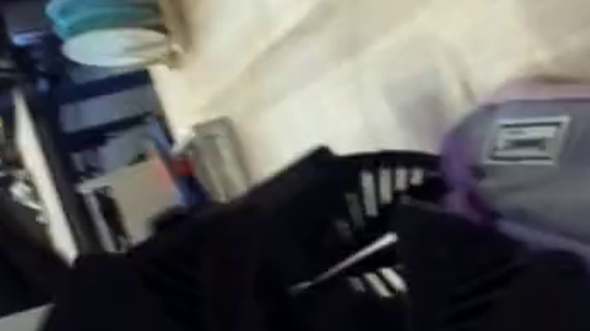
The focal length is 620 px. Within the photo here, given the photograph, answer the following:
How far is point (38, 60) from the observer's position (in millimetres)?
5539

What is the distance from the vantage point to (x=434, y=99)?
1.207 feet

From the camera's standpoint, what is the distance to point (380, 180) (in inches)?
9.56

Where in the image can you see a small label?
(524, 141)

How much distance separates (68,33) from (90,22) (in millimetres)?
31

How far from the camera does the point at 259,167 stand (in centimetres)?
63.2

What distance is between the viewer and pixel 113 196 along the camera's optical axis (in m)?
0.705

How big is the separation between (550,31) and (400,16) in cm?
10.8

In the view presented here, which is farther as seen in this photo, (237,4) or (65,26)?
(65,26)

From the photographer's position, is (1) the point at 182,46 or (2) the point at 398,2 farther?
(1) the point at 182,46

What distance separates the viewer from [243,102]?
615 mm

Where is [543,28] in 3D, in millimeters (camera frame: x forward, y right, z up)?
(286, 116, 64)

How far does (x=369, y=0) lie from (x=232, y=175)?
12.52 inches

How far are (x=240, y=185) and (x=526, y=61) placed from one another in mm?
411

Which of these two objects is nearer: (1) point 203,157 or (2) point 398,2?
(2) point 398,2

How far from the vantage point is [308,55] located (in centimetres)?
48.2

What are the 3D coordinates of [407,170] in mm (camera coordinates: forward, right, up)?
(246, 45, -2)

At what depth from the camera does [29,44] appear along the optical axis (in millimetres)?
5467
